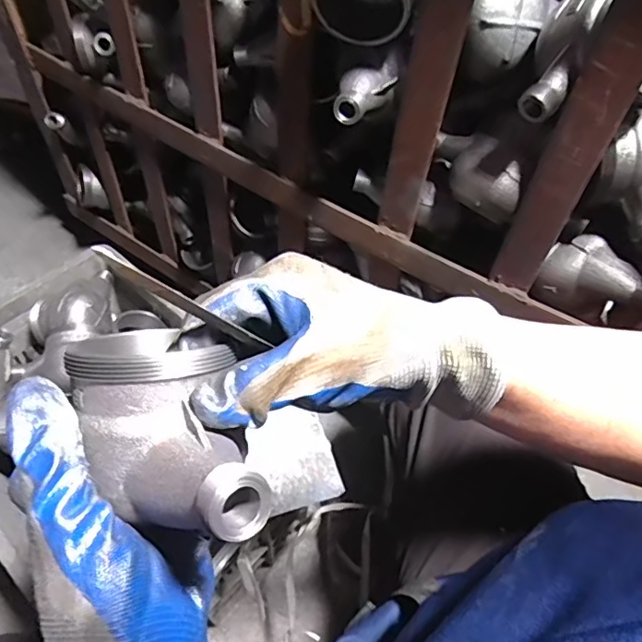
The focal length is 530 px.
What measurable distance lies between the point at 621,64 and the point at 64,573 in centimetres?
42.1

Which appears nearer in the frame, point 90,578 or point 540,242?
point 90,578

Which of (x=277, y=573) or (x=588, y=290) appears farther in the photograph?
(x=277, y=573)

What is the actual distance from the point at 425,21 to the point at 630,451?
33.8cm

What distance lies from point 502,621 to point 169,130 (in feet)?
2.127

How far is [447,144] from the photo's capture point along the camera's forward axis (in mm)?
482

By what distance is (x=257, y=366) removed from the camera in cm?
22.1

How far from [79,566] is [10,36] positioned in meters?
0.832

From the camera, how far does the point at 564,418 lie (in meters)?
0.277

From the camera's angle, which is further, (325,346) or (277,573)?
(277,573)

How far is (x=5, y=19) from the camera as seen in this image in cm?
74.1

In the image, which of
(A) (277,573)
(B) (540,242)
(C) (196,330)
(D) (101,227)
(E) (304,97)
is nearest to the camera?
(C) (196,330)

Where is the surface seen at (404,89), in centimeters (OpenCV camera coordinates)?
(7.2, -20.0, 45.7)

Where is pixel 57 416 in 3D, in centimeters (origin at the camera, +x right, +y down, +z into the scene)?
(-10.9, 3.9, 21.9)

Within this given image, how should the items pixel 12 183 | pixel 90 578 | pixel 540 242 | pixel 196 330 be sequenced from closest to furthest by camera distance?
1. pixel 90 578
2. pixel 196 330
3. pixel 540 242
4. pixel 12 183

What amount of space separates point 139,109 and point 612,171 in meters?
0.562

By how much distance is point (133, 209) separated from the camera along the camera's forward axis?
93.3 cm

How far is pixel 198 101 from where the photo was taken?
0.622 metres

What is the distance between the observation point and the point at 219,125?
2.077 feet

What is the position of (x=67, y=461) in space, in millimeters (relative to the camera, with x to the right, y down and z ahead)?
(-101, 56, 212)

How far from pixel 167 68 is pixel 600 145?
513 millimetres

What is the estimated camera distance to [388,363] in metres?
0.229

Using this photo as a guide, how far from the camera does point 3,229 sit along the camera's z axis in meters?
1.140
